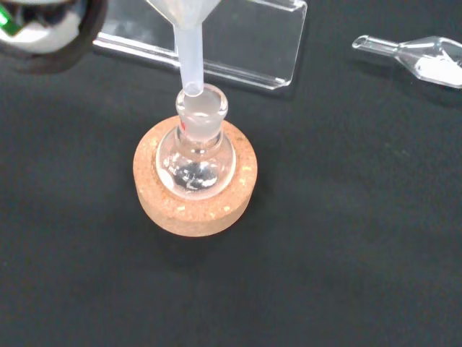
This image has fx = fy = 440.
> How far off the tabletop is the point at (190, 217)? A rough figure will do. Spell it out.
three centimetres
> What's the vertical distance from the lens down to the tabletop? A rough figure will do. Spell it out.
twenty-seven centimetres
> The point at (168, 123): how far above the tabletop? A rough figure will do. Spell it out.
three centimetres
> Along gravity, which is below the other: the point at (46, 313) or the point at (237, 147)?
the point at (46, 313)
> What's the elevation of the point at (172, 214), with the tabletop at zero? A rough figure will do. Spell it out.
three centimetres
